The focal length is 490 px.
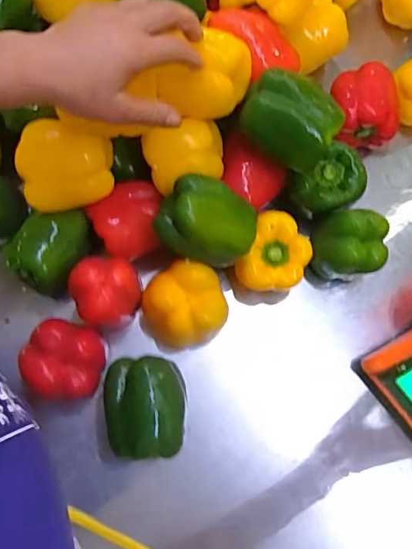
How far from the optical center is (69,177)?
19.00 inches

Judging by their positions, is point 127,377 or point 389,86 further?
point 389,86

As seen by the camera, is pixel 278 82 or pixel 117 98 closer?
pixel 117 98

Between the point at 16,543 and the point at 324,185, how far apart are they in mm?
448

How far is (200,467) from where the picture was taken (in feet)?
3.016

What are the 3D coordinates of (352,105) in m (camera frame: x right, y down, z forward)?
(0.165, -0.191, 0.579)

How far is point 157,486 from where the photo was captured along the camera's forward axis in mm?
904

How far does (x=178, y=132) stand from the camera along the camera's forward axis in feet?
1.664

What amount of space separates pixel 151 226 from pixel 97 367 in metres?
0.161

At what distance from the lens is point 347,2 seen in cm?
63.6

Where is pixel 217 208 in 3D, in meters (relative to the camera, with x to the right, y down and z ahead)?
(0.011, -0.063, 0.482)

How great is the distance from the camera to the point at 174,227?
0.477 m

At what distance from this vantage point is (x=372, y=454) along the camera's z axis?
727 mm

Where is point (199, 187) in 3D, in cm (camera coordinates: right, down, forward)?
(-0.7, -8.3, 48.0)

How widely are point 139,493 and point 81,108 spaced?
2.404 ft

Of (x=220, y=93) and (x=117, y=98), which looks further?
(x=220, y=93)

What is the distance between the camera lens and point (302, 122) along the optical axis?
18.55 inches

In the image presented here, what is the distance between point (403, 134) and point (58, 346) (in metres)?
0.499

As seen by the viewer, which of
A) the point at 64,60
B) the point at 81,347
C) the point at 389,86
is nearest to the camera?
the point at 64,60

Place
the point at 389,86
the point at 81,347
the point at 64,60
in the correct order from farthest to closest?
the point at 389,86
the point at 81,347
the point at 64,60

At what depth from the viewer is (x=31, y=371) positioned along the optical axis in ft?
1.547

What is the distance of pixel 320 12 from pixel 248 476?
0.744 meters

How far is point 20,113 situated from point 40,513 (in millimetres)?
402
